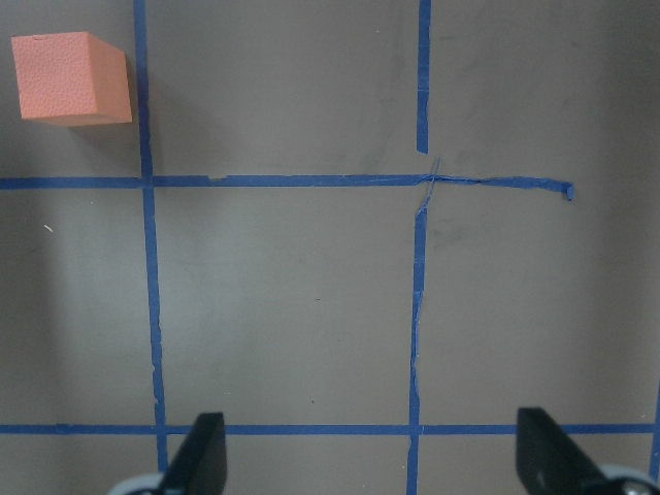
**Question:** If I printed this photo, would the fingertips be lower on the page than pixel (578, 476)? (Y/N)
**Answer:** N

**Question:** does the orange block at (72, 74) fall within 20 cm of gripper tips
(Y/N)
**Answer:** N

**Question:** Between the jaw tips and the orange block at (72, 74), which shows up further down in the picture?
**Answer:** the jaw tips

